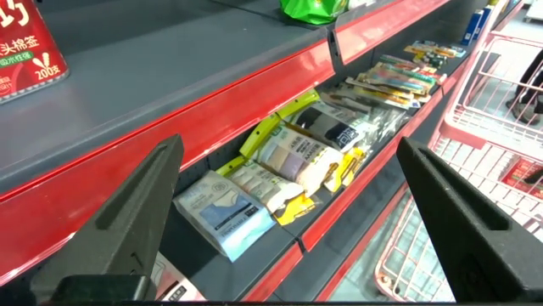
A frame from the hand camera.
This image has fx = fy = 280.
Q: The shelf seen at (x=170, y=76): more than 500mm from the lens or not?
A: No.
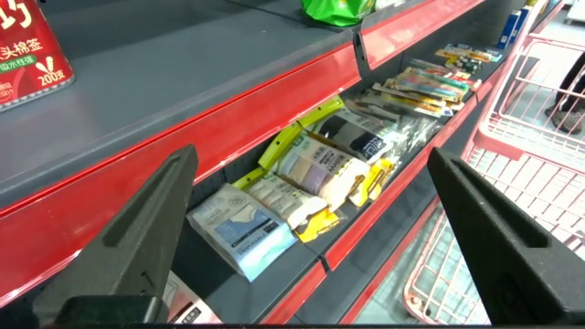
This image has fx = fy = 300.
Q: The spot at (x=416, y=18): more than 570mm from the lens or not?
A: No.
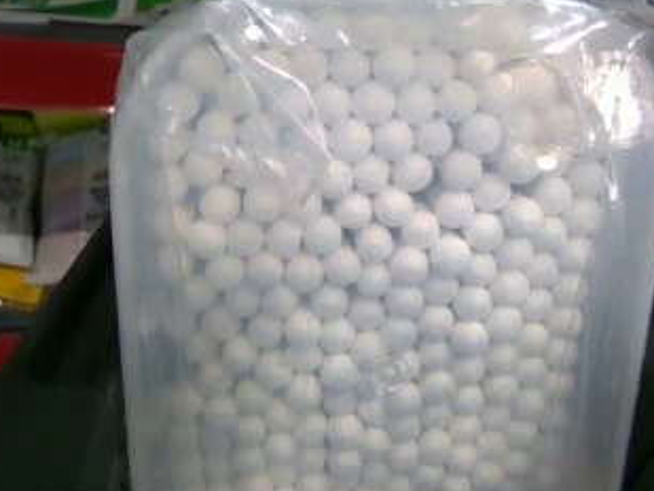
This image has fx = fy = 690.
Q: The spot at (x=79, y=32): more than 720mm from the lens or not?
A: No.
